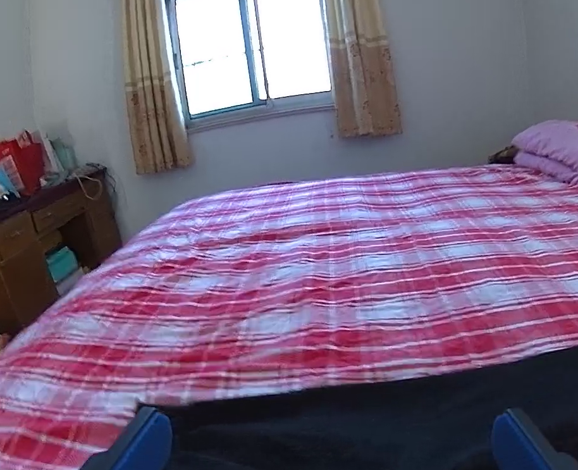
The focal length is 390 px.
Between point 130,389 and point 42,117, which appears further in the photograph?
point 42,117

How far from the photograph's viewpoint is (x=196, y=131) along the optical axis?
2.388m

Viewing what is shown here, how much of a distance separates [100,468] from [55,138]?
2992 millimetres

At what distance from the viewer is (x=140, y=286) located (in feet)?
2.296

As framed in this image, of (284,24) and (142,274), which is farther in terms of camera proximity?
(284,24)

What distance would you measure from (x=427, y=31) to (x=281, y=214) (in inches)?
69.10

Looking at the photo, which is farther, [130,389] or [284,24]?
[284,24]

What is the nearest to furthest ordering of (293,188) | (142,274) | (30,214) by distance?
(142,274) < (293,188) < (30,214)

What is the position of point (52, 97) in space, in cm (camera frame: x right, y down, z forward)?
(-175.5, -108.1, 236.0)

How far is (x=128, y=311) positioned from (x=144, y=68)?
2.064m

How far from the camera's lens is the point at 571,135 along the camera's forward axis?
3.686 ft

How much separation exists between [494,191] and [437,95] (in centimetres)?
133.0

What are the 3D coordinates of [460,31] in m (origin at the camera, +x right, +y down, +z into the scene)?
(0.999, -1.315, 2.004)

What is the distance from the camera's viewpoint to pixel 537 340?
0.383 metres

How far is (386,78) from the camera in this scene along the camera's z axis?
2088 millimetres

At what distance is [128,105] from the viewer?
7.342 ft

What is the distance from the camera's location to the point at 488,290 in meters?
0.514

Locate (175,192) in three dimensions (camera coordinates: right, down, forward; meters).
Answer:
(-0.752, -0.295, 2.495)

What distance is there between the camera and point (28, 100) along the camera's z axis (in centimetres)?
228.2

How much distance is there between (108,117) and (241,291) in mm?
2291

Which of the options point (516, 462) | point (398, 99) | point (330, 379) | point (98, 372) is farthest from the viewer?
point (398, 99)

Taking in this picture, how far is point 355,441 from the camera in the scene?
301 millimetres

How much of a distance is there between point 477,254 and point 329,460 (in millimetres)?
493
